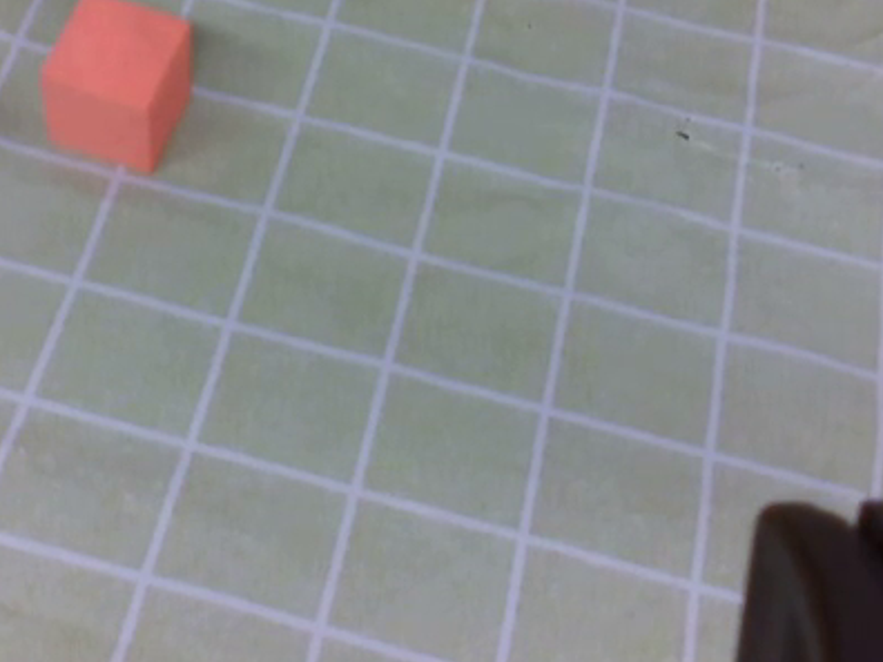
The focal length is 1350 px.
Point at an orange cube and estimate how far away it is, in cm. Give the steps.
Pixel: (119, 65)
Endpoints: (93, 155), (139, 6)
Span in pixels = sqrt((139 - 93)^2 + (155 - 6)^2) = 156 px
True span: about 4.8 cm
Depth = focal length * true span / span in pixels = 1350 * 4.8 / 156 = 41.5 cm
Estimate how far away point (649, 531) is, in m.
0.378
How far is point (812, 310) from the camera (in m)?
0.419
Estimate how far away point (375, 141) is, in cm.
43.8
